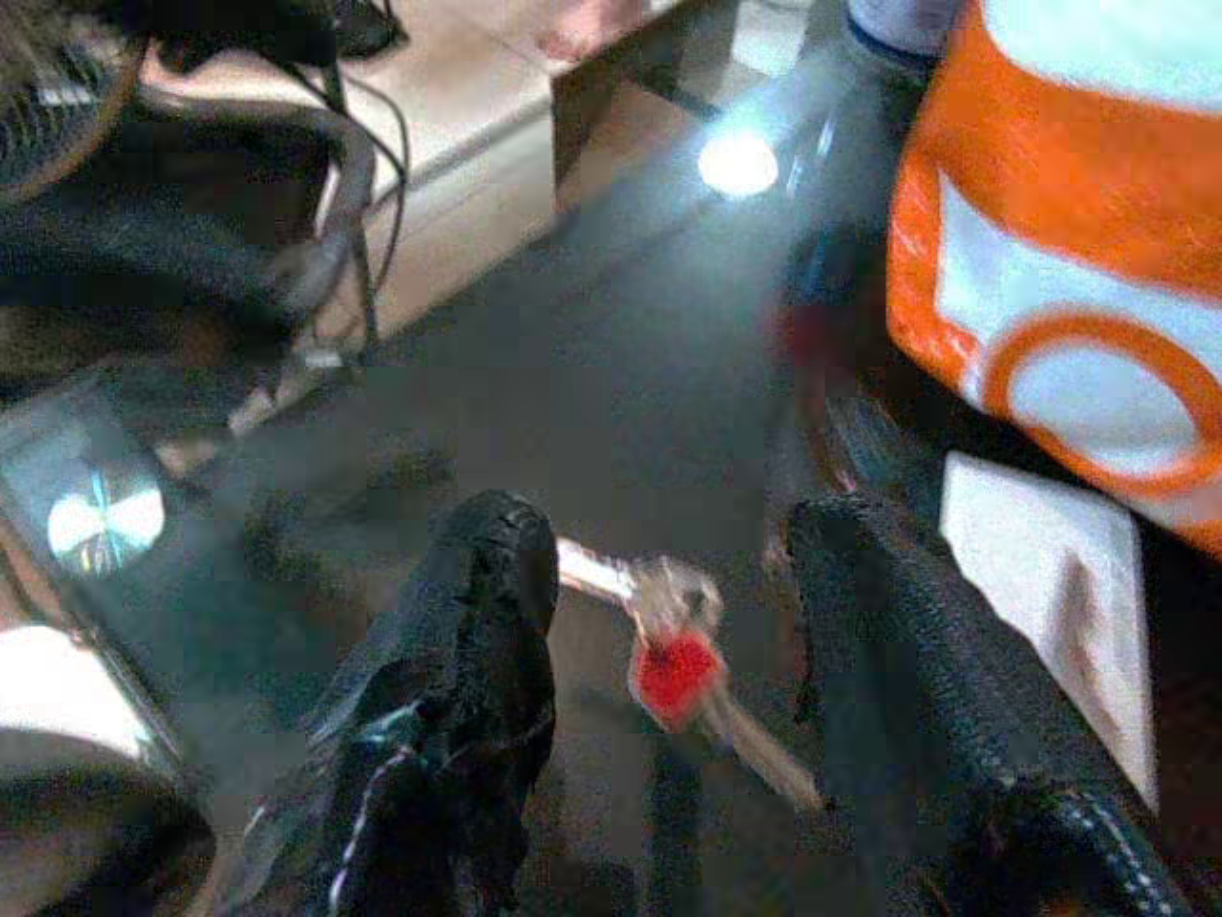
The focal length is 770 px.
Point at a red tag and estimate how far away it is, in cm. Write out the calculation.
Position in the image: (673, 677)
Endpoints: (642, 703), (707, 638)
Span in the image = sqrt((707 - 642)^2 + (703 - 638)^2) = 92 px
Physical span ≈ 2.1 cm
Depth = focal length * physical span / span in the image = 770 * 2.1 / 92 = 17.6 cm
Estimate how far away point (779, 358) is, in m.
0.245
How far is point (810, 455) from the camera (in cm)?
22.4
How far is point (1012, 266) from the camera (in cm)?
19.7
